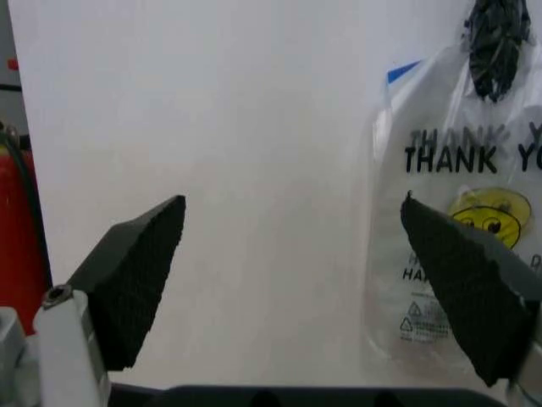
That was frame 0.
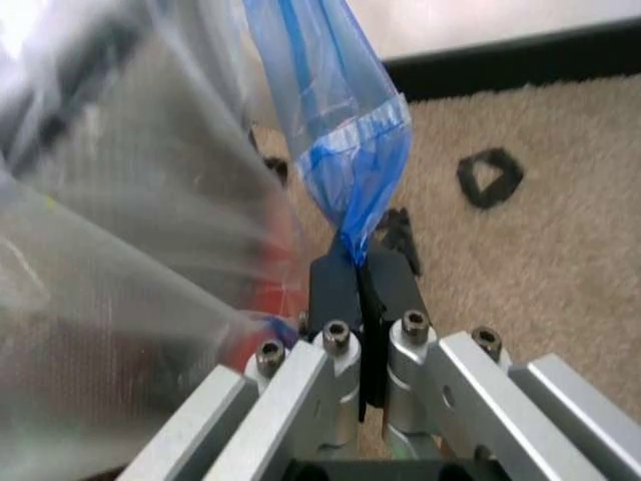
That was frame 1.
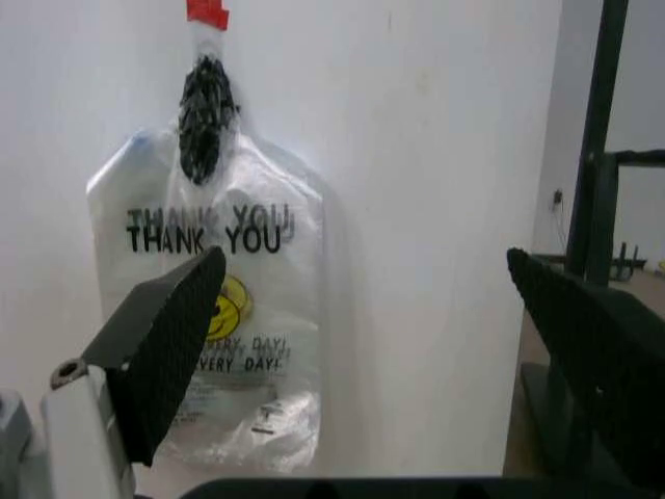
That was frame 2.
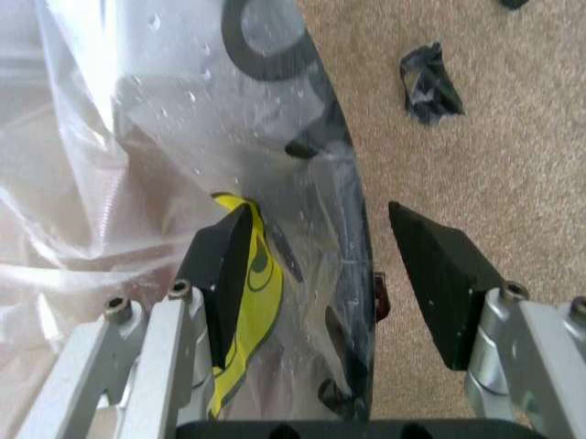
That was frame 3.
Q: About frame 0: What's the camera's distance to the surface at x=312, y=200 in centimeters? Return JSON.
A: {"value_cm": 47.6}
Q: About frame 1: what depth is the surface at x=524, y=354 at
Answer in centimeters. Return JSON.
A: {"value_cm": 26.0}
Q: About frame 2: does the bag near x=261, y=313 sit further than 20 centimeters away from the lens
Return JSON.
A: {"value": true}
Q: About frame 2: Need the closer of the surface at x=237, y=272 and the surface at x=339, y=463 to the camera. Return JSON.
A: {"value": "surface at x=237, y=272"}
